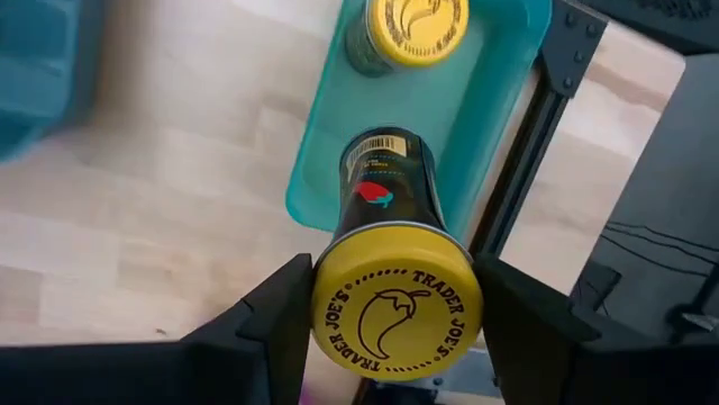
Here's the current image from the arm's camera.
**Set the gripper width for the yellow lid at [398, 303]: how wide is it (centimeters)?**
~4.2 centimeters

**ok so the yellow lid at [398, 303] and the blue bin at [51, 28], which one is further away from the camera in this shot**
The blue bin

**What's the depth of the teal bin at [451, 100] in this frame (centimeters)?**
~29.6 centimeters

